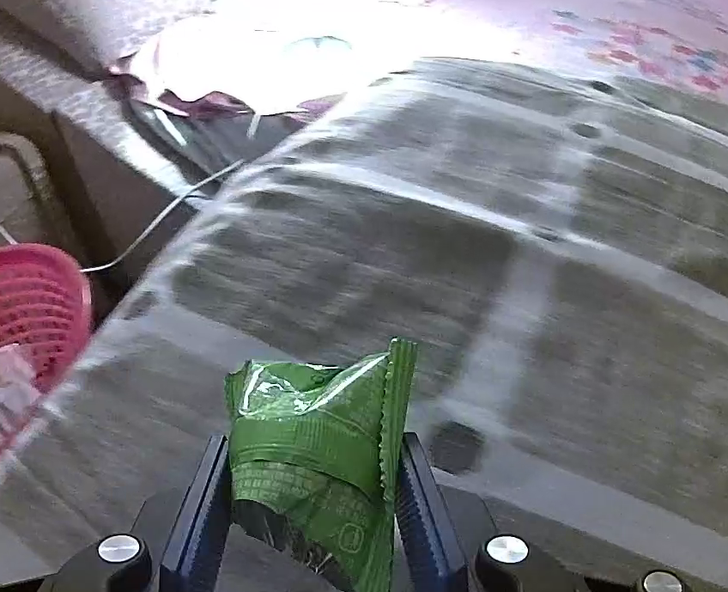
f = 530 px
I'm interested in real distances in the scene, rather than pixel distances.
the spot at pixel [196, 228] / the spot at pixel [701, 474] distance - 224 millimetres.
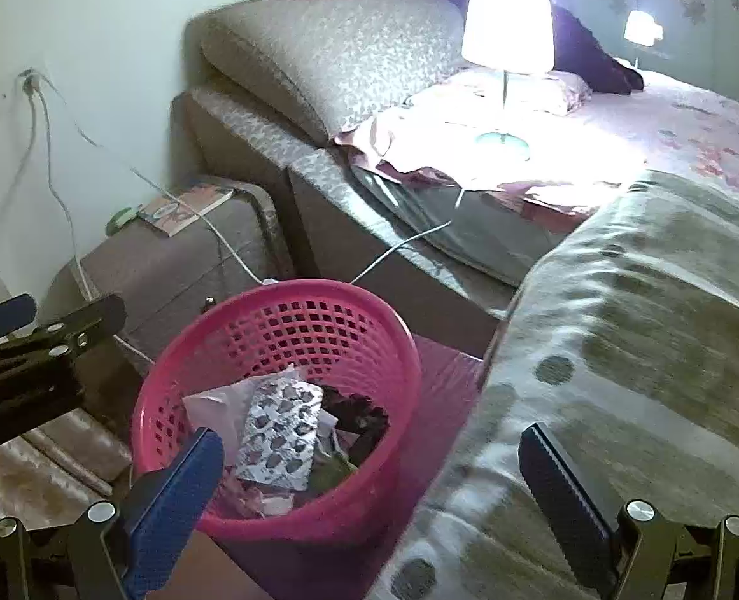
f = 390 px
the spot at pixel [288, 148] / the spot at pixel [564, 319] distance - 778 millimetres.
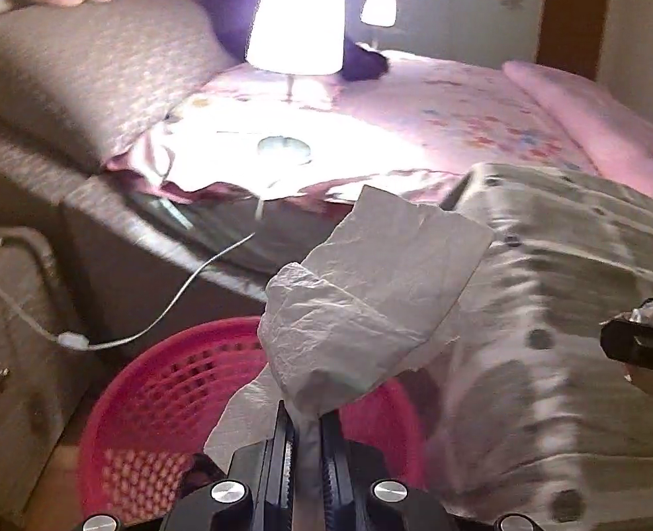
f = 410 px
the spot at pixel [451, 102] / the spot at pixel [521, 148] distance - 376 millimetres.
